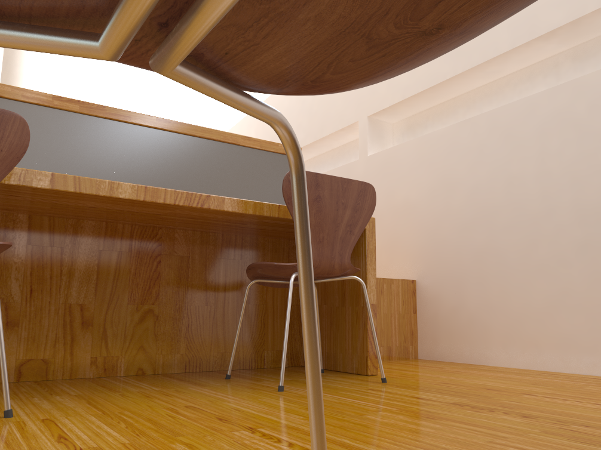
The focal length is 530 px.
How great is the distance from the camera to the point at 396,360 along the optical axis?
2.67 metres

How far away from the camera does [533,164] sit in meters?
2.34

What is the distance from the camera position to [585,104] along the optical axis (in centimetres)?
217

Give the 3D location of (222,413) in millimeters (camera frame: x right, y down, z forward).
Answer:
(-177, 429, 1206)

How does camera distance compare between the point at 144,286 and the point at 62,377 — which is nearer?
the point at 62,377

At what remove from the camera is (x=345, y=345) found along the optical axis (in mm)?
2100

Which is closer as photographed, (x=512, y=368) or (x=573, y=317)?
(x=573, y=317)

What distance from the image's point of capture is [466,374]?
6.73 feet

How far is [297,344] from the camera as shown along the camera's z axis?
2.34 m

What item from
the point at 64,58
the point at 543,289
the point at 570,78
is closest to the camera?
the point at 543,289

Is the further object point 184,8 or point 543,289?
point 543,289

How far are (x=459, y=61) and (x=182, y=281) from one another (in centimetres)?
181

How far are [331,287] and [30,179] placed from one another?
1.22 m

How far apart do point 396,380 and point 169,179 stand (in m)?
1.18

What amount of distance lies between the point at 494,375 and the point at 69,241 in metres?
1.66

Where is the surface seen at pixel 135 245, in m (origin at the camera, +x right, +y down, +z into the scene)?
(-0.63, 0.08, 2.01)

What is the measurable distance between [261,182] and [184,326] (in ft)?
2.42

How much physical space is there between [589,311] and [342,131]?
2018mm

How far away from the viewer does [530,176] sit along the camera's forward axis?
234 cm

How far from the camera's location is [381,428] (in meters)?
1.05

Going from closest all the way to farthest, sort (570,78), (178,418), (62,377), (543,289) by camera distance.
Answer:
(178,418)
(62,377)
(543,289)
(570,78)

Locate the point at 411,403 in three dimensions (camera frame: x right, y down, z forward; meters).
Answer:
(0.28, 0.46, 1.35)

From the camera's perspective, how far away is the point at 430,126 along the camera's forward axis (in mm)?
3186
